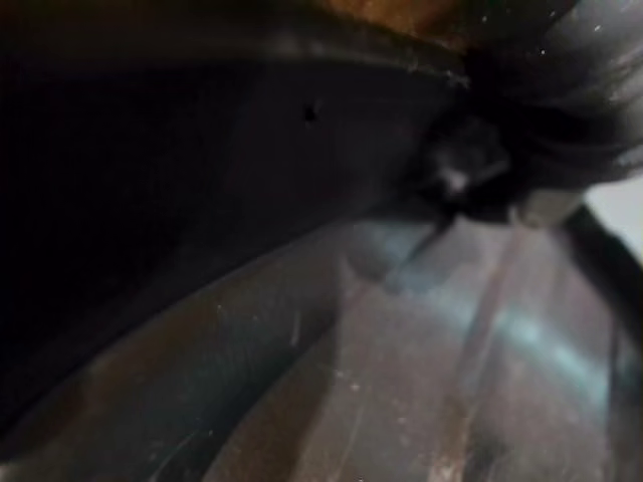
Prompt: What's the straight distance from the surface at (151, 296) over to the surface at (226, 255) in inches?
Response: It comes to 0.7 inches.

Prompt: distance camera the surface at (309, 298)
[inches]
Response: I'd estimate 3.4 inches.

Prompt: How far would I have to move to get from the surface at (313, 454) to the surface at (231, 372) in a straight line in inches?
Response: Roughly 1.0 inches.

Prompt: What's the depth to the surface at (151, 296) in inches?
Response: 2.5 inches.

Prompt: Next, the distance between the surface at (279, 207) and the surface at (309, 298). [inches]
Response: Roughly 1.2 inches.

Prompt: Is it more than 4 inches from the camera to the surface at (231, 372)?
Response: Nope

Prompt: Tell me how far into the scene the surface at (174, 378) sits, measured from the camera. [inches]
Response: Somewhere near 2.5 inches.

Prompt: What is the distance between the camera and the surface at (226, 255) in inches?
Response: The depth is 2.8 inches.

